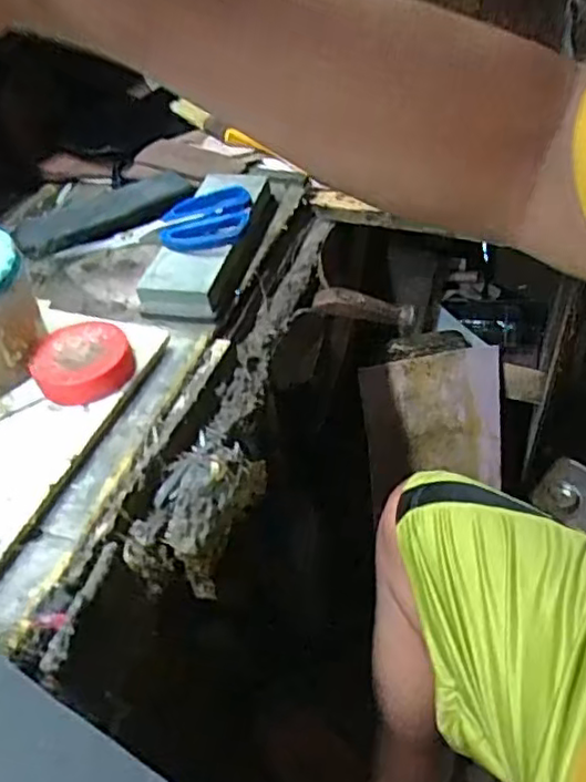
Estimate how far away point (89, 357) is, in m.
0.500
